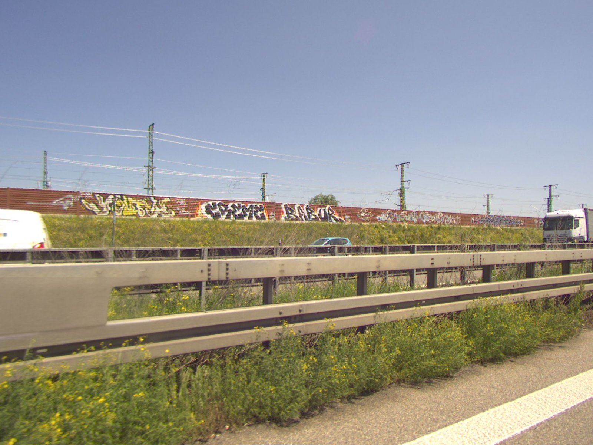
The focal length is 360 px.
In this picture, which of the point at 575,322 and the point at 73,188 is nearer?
the point at 575,322

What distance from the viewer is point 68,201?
31.4 metres

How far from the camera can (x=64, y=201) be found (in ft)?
103

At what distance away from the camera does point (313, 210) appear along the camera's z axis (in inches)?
1798

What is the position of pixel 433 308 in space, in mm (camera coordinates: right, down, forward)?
(1708, 1030, 4622)

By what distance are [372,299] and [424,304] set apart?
0.80 metres

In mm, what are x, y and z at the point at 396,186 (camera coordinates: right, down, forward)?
(18168, -6355, 67639)

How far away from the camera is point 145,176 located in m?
43.6

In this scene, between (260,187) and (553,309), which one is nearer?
(553,309)

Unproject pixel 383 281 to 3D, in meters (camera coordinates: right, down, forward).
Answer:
(1.61, 1.05, 6.86)

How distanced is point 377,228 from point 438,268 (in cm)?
4228

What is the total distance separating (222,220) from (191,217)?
310cm

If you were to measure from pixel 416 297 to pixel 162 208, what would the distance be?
3450cm

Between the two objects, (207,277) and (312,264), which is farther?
(312,264)

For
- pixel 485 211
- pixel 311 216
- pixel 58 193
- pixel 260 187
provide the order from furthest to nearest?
pixel 260 187
pixel 485 211
pixel 311 216
pixel 58 193

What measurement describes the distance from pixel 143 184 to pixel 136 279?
44.5 m

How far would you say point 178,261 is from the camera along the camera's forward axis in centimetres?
312

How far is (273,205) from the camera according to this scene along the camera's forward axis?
42.7 metres

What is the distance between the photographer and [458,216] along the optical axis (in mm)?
61572

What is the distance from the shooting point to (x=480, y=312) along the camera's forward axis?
455cm

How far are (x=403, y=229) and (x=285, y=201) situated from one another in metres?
16.0

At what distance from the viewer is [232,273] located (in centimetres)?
345

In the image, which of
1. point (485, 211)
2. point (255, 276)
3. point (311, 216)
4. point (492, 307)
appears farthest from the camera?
point (485, 211)
